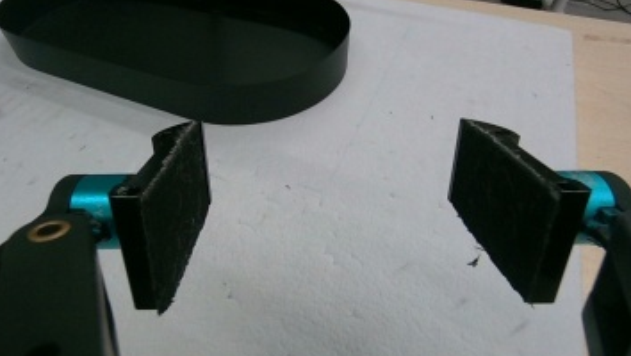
Measured from the camera, the surface at <548, 143> is 23.1 cm away.
Between the surface at <136, 84> and the surface at <275, 312>, the lens is nearest to the surface at <275, 312>.
Seen from the camera, of the surface at <179, 97> and the surface at <473, 351> the further one is the surface at <179, 97>.
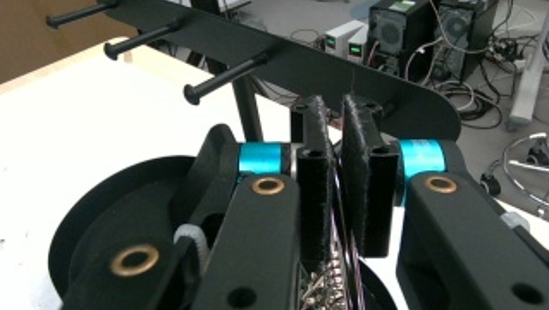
Measured from the camera, the surface at <362, 166> is 8.4 cm away.
Between the surface at <450, 200> and the surface at <12, 37>, the lens is nearest to the surface at <450, 200>.
Seen from the camera, of the surface at <98, 202> and the surface at <154, 123> the further one is the surface at <154, 123>.
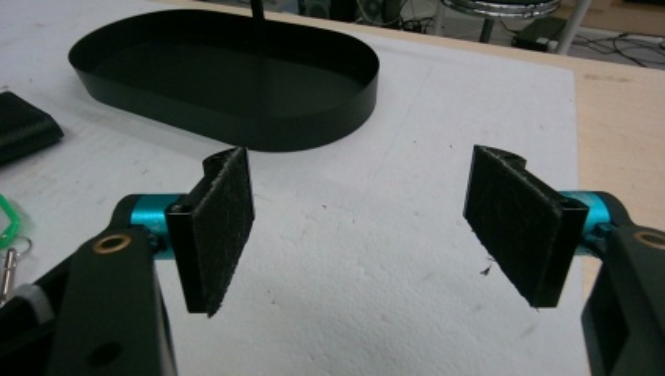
Measured from the camera, the surface at <383, 260> is 18.0 cm away.
Between the surface at <557, 80> and the surface at <540, 348>, the lens is nearest to the surface at <540, 348>.
Seen from the camera, of the surface at <625, 93> and the surface at <479, 30> the further one is the surface at <479, 30>.
